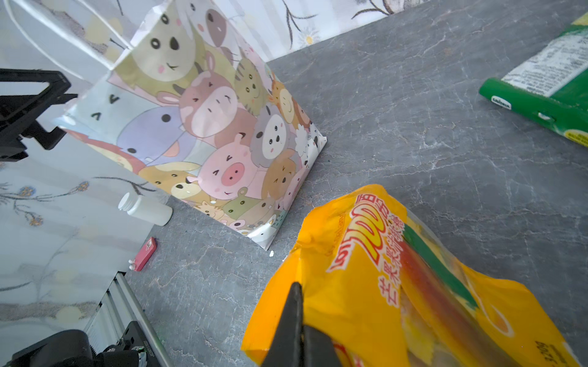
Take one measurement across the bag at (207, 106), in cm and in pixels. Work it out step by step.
Real size ≈ 15.4 cm
Opposite edges: (160, 187), (246, 42)
Size in pixels = √((246 − 160)² + (187 − 42)²) = 169 px
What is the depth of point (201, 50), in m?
0.153
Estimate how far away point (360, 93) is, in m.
0.378
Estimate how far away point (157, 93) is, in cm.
14.0
